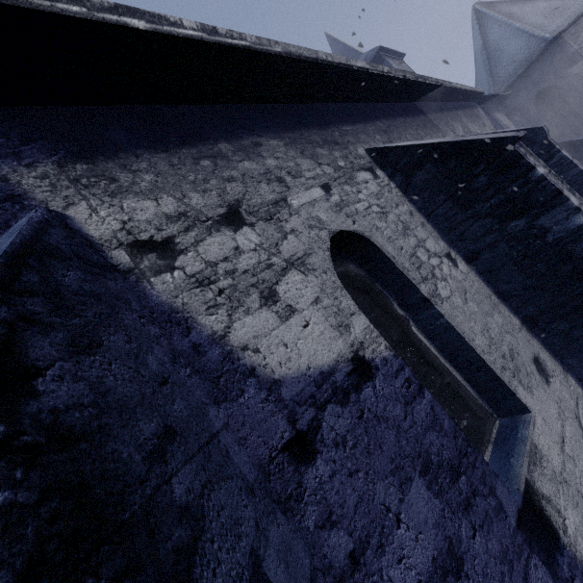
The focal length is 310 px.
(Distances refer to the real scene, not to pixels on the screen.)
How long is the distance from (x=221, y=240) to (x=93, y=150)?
1.06 meters

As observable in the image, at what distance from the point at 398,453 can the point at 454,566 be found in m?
0.67

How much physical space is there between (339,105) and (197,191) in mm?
3350

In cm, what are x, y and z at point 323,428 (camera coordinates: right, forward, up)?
(20, 192, -86)

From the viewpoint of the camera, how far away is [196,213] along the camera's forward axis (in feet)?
7.57

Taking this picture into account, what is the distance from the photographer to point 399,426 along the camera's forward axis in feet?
7.22

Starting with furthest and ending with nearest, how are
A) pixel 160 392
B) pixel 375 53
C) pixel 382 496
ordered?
pixel 375 53 > pixel 382 496 > pixel 160 392

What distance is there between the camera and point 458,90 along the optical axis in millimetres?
7915

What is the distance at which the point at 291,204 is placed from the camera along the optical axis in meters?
2.90

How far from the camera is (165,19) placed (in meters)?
2.13

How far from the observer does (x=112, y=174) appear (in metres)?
2.13

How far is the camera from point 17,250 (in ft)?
3.80

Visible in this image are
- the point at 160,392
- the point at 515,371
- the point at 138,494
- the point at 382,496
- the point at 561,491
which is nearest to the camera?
the point at 138,494

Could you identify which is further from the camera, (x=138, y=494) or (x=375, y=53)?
(x=375, y=53)

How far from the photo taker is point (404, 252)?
11.2ft

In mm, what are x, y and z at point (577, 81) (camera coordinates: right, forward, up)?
(12312, 13071, 9041)

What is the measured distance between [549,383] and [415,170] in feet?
9.78

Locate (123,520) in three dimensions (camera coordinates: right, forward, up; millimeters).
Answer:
(-420, 778, -575)

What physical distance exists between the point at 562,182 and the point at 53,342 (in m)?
4.82

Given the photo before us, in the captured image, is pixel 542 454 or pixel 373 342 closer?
pixel 373 342

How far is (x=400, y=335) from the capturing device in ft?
10.5

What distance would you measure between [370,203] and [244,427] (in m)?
2.87

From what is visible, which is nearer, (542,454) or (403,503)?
(403,503)
